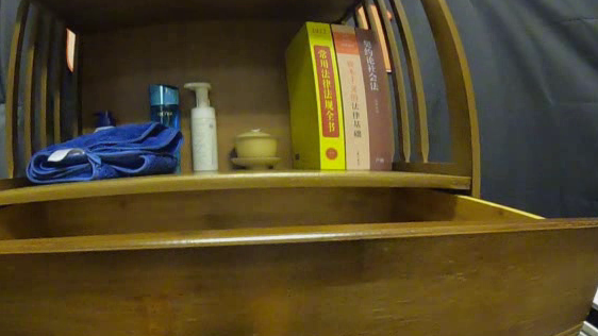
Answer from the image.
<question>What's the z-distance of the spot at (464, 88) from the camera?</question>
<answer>362 mm</answer>
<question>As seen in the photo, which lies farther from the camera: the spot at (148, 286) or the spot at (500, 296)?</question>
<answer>the spot at (500, 296)</answer>
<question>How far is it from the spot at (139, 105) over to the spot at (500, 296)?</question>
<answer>671 mm</answer>
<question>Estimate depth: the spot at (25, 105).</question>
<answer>398 mm</answer>
